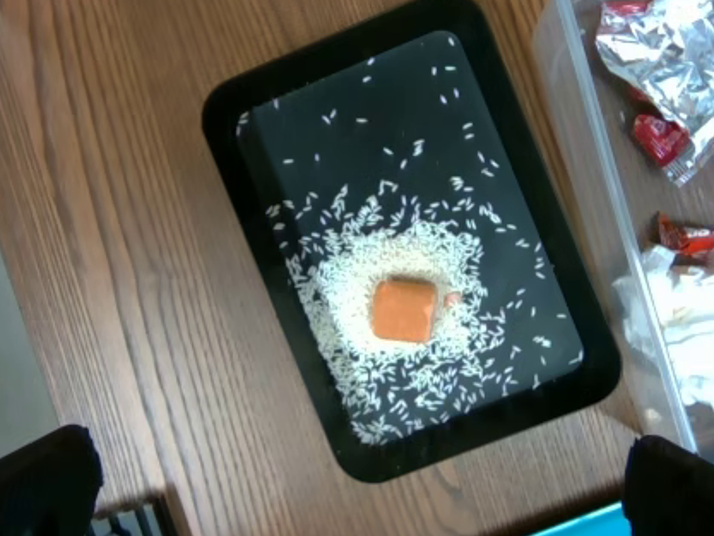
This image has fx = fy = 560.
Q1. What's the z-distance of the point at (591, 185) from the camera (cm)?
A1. 32.6

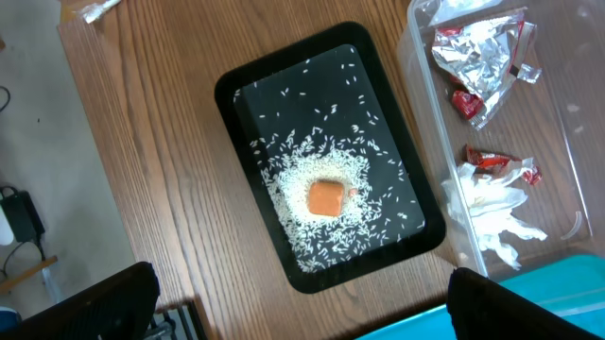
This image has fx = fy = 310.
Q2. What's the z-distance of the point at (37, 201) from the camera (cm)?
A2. 129.3

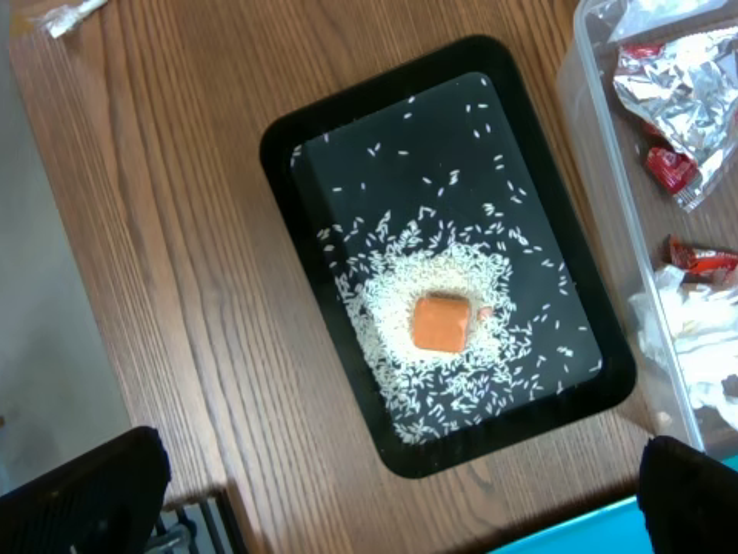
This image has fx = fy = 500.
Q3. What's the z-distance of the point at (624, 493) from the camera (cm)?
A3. 36.4

